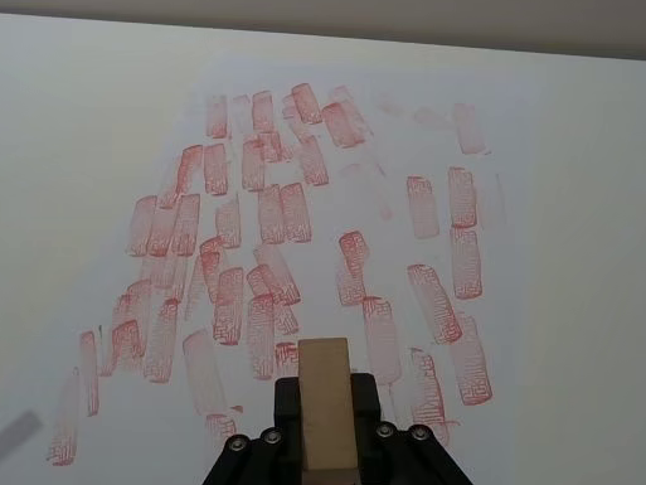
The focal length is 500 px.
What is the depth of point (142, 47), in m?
0.361
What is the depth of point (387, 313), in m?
0.222
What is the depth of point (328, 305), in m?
0.227
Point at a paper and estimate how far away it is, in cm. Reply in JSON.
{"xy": [329, 202], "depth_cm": 26.1}
